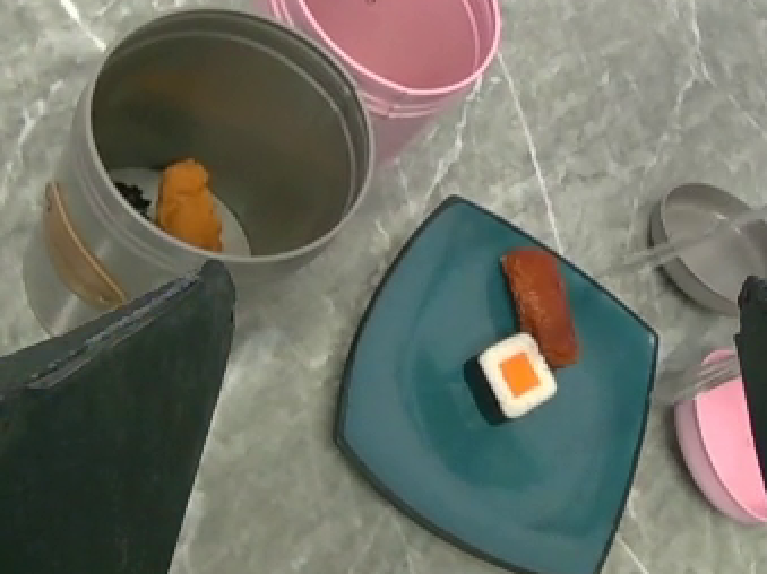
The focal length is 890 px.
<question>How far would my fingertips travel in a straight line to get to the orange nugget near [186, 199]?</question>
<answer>~29.7 centimetres</answer>
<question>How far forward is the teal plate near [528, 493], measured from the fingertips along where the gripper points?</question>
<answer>~9.8 centimetres</answer>
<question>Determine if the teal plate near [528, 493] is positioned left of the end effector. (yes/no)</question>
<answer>no</answer>
